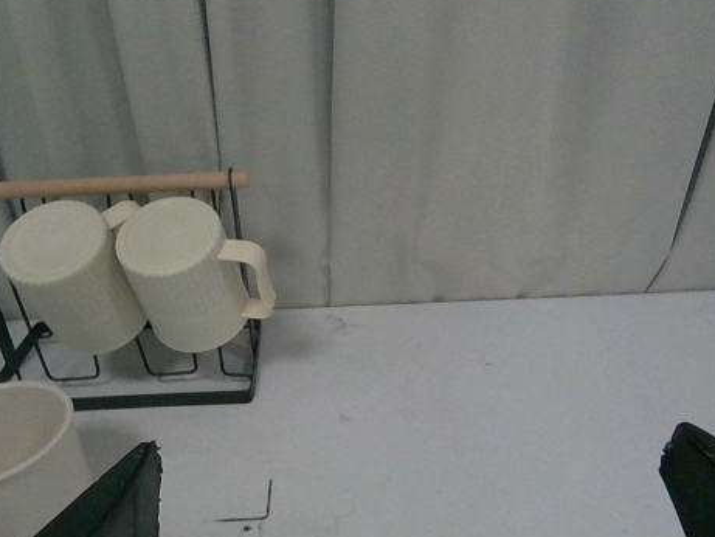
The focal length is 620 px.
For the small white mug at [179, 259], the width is 8.7 cm.
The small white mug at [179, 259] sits 41.8 cm from the camera.
